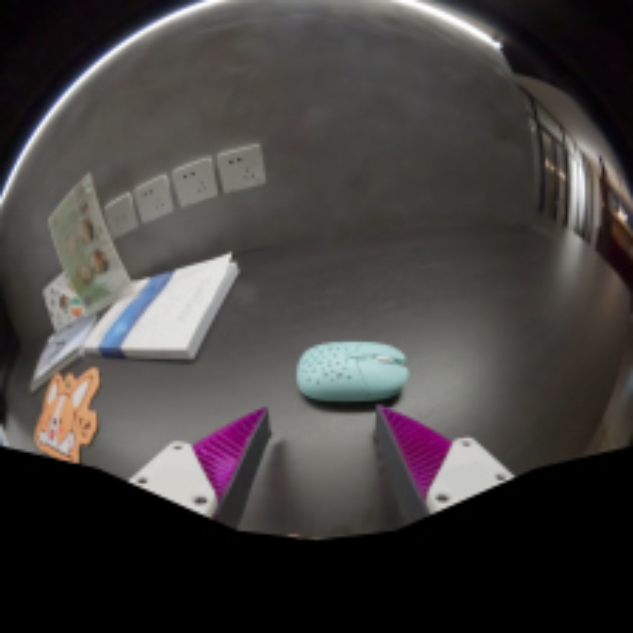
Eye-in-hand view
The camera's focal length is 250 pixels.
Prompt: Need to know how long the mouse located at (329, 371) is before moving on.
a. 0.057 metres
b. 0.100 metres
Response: b.

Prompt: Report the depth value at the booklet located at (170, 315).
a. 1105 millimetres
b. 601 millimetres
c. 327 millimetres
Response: c.

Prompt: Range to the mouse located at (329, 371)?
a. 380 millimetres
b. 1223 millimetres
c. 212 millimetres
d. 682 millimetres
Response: c.

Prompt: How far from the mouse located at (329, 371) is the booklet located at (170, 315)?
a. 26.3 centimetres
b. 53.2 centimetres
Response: a.

